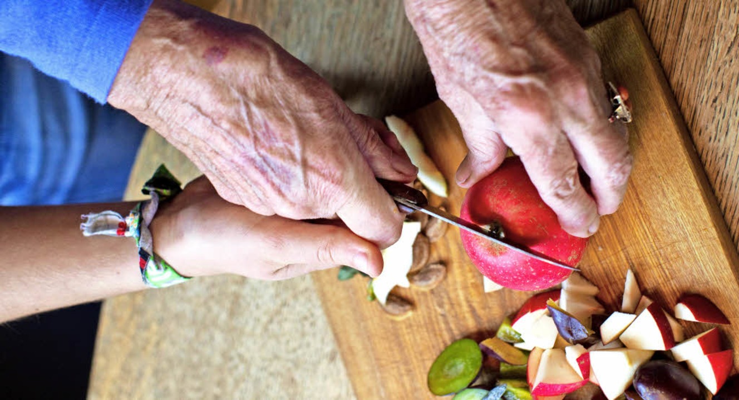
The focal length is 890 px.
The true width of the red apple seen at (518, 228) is 7 centimeters.
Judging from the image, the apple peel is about 7 centimeters long.
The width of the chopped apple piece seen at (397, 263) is 2 centimeters.
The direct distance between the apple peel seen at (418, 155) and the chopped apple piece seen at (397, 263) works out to 7 centimeters.
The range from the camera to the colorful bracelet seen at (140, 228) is 55 centimeters.
